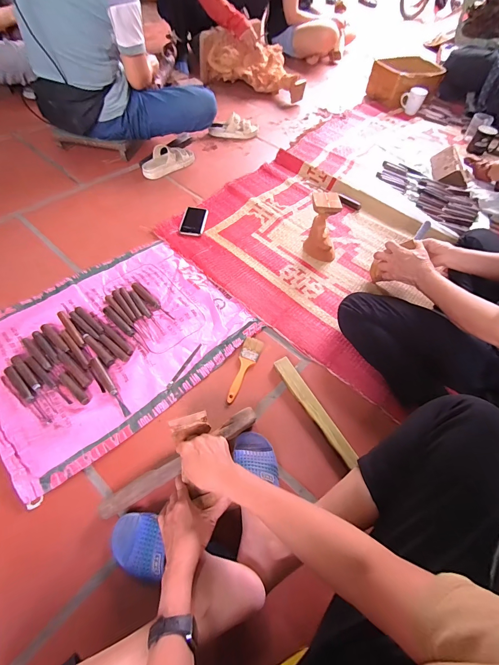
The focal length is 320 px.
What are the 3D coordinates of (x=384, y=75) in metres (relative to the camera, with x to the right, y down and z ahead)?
(0.700, -1.330, 1.659)

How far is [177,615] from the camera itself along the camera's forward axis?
15.34 inches

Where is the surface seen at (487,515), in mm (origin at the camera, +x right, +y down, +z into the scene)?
(306, 235, 413)

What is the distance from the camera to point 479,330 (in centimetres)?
61.5

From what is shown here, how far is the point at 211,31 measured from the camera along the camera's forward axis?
1623 millimetres

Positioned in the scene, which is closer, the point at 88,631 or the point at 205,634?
the point at 205,634

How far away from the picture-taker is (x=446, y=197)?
1.23 m

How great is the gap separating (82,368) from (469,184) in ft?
5.17

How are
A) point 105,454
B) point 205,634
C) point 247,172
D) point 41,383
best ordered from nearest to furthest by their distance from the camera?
point 205,634 < point 105,454 < point 41,383 < point 247,172

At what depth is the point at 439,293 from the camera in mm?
692

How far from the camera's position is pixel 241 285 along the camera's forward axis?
0.93 m

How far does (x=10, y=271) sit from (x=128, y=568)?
86.3 centimetres

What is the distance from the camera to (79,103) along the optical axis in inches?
43.14

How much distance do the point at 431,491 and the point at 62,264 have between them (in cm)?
106.8

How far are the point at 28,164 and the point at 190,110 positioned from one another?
2.135 feet

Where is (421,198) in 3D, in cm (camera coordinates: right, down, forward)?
(65.5, -50.8, 121.8)

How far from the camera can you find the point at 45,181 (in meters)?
1.17

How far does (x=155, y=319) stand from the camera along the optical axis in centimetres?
84.9

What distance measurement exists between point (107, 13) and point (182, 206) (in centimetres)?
56.4

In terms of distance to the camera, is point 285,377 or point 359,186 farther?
point 359,186

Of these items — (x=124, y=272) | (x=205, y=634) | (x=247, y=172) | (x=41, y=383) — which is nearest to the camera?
(x=205, y=634)

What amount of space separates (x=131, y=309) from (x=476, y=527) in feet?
2.67

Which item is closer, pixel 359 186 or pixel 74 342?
pixel 74 342
